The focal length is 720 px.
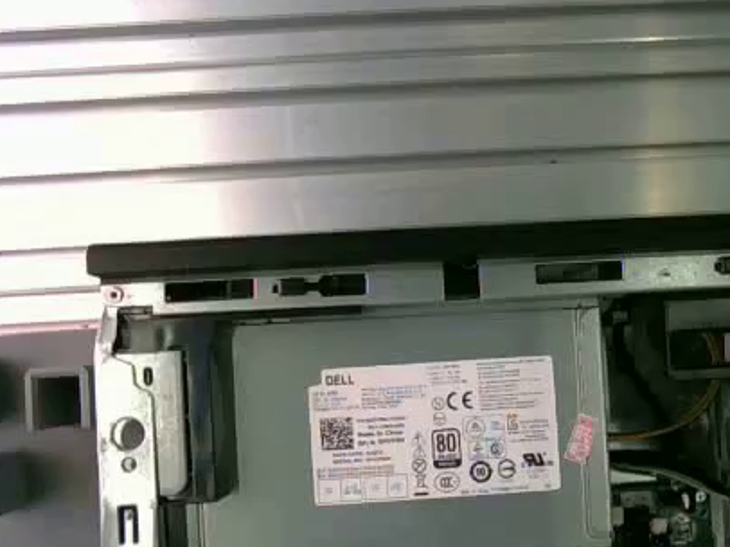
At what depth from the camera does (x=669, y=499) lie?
1.123ft

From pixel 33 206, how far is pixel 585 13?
0.317 m

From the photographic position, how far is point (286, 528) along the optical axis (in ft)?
0.713

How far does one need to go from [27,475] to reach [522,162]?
310 mm

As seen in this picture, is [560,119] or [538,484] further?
[560,119]

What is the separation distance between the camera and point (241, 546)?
8.54 inches

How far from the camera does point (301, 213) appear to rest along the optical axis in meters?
0.391

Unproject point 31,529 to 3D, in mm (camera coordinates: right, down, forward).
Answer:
(-174, 134, 371)

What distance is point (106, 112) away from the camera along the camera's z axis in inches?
15.89

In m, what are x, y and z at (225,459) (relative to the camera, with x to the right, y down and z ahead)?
(-0.043, 0.057, 0.217)

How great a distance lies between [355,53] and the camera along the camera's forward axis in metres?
0.401

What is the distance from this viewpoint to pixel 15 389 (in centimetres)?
38.2

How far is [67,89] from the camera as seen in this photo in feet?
1.333

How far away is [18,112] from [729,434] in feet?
1.356

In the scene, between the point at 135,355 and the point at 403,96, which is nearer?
the point at 135,355

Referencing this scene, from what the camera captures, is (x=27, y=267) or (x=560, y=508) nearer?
(x=560, y=508)

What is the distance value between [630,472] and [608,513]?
15.1 cm
